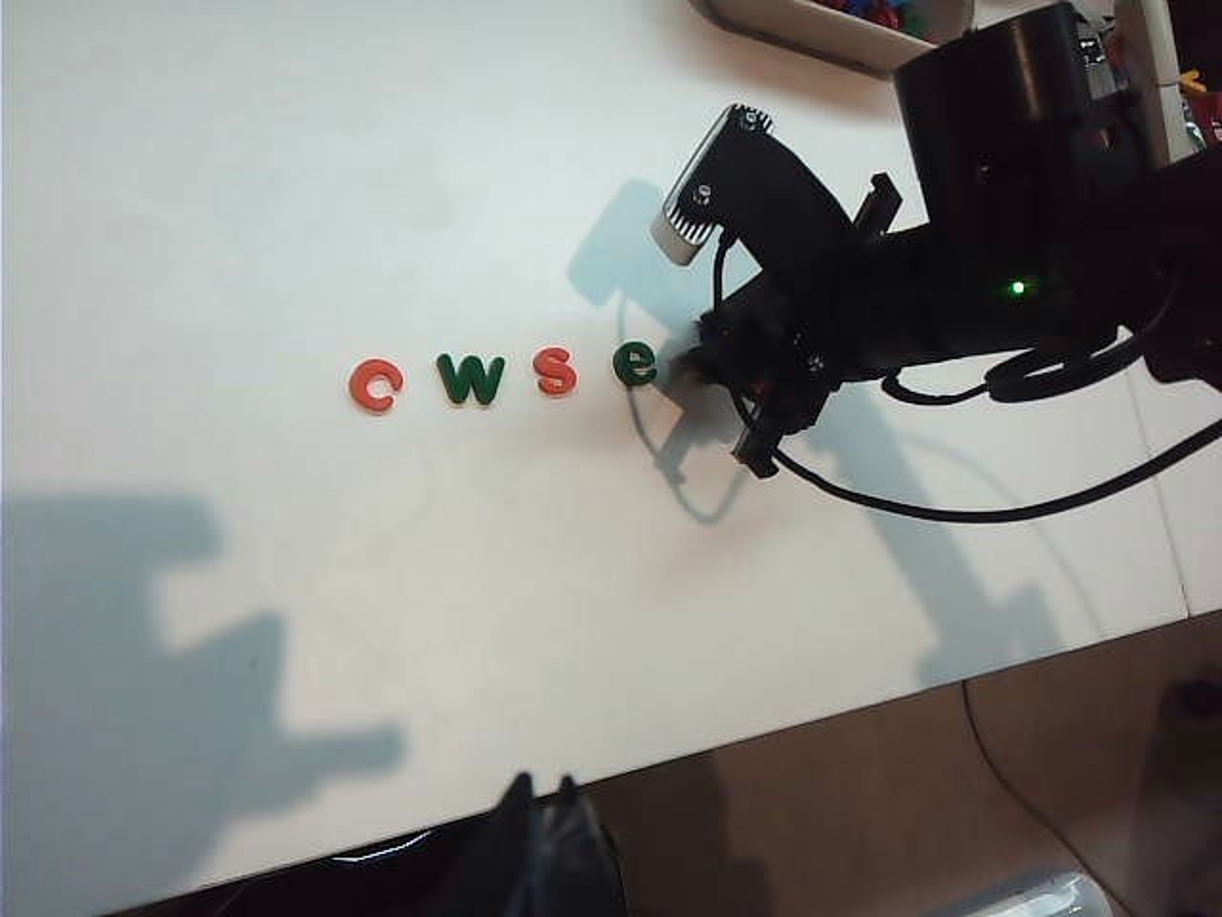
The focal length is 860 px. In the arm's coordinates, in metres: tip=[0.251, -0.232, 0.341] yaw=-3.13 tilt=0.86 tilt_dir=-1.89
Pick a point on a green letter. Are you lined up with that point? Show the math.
Green letter: at (468, 377)
Where the gripper would land, going straight down: (346, 738)
Error right in the picture ≈ 0.037 m
Error up in the picture ≈ 0.168 m
Picture right, in the arm's axes = (cos(yaw), sin(yaw)) = (cos(-3.13), sin(-3.13)) = (-1.000, -0.012)
Picture up, in the arm's axes = (-sin(yaw), cos(yaw)) = (0.012, -1.000)
Move = error right × picture right + error up × picture up = 0.037 × (-1.000, -0.012) + 0.168 × (0.012, -1.000) = (-0.035, -0.168) m
Target = tip + move = (0.251, -0.232) + (-0.035, -0.168) = (0.216, -0.400) m
Distance to move = √((-0.035)² + (-0.168)²) = 0.172 m
Lined up (within 0.02 m)? 0.172 ≥ 0.02, so no
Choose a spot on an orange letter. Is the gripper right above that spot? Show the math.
Orange letter: at (558, 377)
Where the gripper would land, going straight down: (346, 738)
Error right in the picture ≈ 0.082 m
Error up in the picture ≈ 0.177 m
Picture right, in the arm's axes = (cos(yaw), sin(yaw)) = (cos(-3.13), sin(-3.13)) = (-1.000, -0.012)
Picture up, in the arm's axes = (-sin(yaw), cos(yaw)) = (0.012, -1.000)
Move = error right × picture right + error up × picture up = 0.082 × (-1.000, -0.012) + 0.177 × (0.012, -1.000) = (-0.080, -0.178) m
Target = tip + move = (0.251, -0.232) + (-0.080, -0.178) = (0.171, -0.410) m
Distance to move = √((-0.080)² + (-0.178)²) = 0.195 m
Lined up (within 0.02 m)? 0.195 ≥ 0.02, so no
